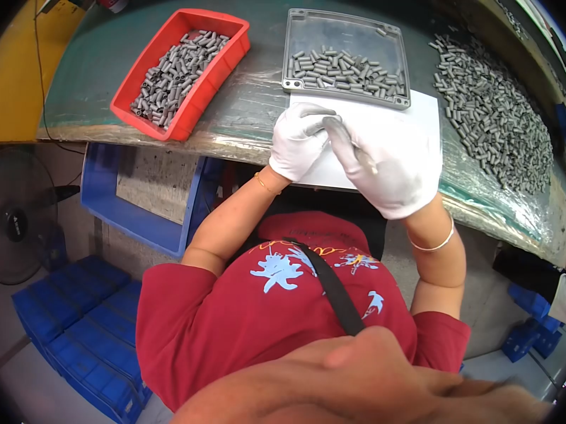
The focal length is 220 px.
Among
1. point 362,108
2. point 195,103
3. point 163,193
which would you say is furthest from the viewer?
point 163,193

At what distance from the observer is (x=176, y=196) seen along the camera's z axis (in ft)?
2.429

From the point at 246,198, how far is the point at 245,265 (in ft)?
0.402

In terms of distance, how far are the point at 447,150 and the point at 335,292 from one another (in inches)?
14.30

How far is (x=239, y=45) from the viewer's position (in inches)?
11.04

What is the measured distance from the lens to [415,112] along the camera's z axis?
12.56 inches

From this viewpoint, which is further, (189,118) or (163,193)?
(163,193)

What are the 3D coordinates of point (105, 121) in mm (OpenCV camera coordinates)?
(-427, -220, 357)

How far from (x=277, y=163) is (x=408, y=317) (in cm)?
26.0

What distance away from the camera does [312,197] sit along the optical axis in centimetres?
102.7

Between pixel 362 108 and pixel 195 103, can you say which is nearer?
pixel 195 103

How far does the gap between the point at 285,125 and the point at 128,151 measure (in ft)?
2.753

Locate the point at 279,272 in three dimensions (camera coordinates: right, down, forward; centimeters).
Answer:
(-0.3, 6.2, 21.7)

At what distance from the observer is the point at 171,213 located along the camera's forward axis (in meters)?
0.749

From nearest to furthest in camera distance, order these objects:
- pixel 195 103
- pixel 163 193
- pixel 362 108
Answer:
pixel 195 103, pixel 362 108, pixel 163 193

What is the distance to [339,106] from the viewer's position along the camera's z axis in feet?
1.082

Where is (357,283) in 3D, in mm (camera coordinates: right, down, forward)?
(82, 78, 221)

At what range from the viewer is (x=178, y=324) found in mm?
176

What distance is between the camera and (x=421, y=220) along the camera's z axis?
0.174m

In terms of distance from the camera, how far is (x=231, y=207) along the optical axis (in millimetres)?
328

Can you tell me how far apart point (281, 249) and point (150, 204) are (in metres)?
0.739

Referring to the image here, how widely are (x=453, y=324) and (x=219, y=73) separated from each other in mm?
504
